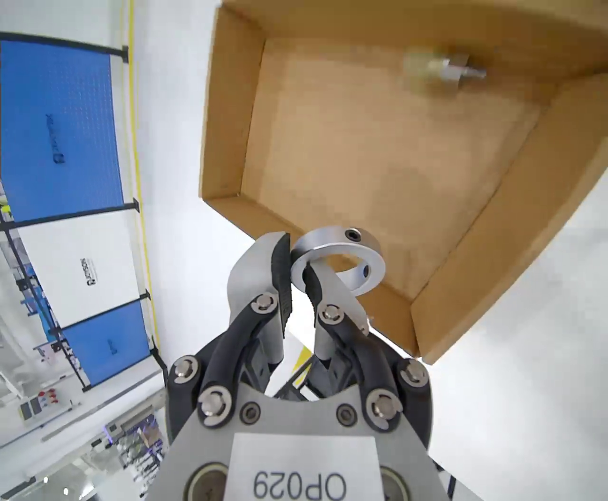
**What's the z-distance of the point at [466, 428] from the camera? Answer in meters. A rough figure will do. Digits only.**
0.23

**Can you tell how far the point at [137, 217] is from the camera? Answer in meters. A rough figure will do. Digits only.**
2.45

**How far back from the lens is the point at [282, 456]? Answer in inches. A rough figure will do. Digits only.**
2

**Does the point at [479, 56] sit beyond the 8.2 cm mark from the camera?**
Yes

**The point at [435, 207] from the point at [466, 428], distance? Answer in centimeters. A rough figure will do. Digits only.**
24

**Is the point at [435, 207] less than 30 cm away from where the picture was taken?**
Yes

